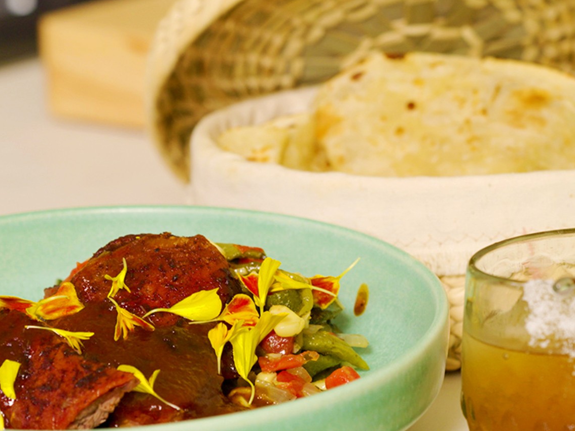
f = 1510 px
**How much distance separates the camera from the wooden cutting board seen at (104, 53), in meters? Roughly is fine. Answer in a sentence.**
The z-distance from the camera to the wooden cutting board seen at (104, 53) is 1.15 m.

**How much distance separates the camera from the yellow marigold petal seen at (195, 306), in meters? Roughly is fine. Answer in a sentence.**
The z-distance from the camera to the yellow marigold petal seen at (195, 306) is 0.58 m.

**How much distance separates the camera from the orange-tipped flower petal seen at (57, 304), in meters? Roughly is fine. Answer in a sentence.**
The z-distance from the camera to the orange-tipped flower petal seen at (57, 304) is 0.59 m.

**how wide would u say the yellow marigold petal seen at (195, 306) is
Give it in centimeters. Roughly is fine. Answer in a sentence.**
Side to side, the width of the yellow marigold petal seen at (195, 306) is about 1 cm.

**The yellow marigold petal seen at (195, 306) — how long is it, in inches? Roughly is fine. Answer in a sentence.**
Measured along its longest side, the yellow marigold petal seen at (195, 306) is about 1 in.

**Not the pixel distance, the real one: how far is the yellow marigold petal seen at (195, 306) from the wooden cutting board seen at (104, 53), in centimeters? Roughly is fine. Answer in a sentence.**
The Euclidean distance from the yellow marigold petal seen at (195, 306) to the wooden cutting board seen at (104, 53) measures 61 cm.

